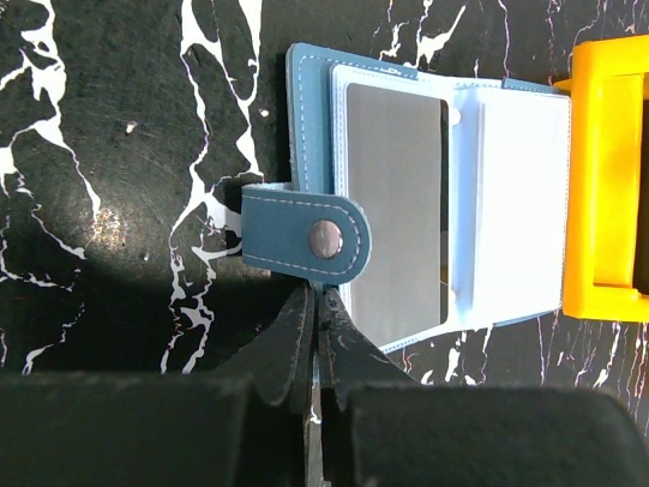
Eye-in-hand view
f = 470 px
Looking through the camera, the pale grey card seen at column 397, row 211 is about 15.9 centimetres away.
Comparing point column 368, row 48 and point column 324, row 85, the smaller distance from the camera belongs to point column 324, row 85.
Between point column 409, row 241 and point column 128, row 264, the one that lies farther from the camera is point column 409, row 241.
